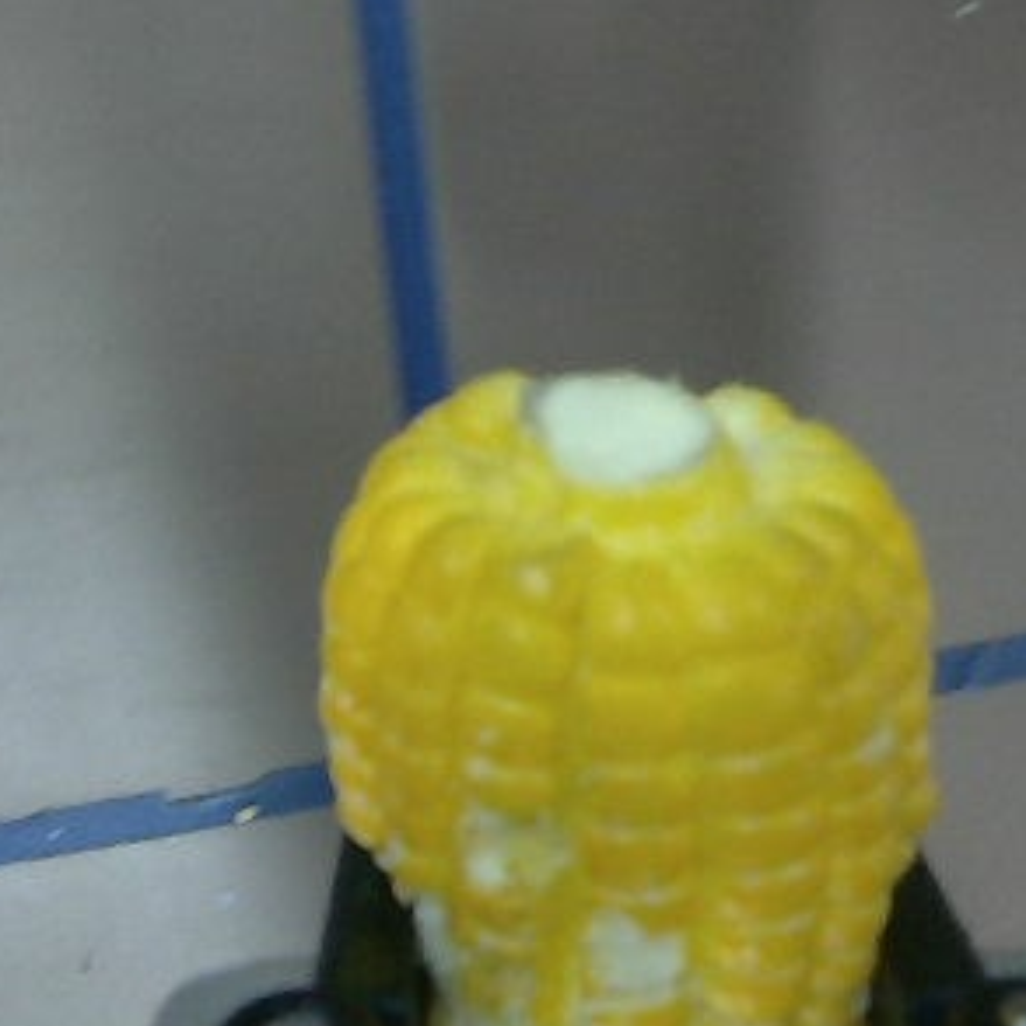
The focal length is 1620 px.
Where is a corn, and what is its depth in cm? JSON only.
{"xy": [632, 611], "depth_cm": 11.1}
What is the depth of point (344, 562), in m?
0.124
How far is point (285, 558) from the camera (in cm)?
32.7
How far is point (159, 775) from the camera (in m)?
0.332
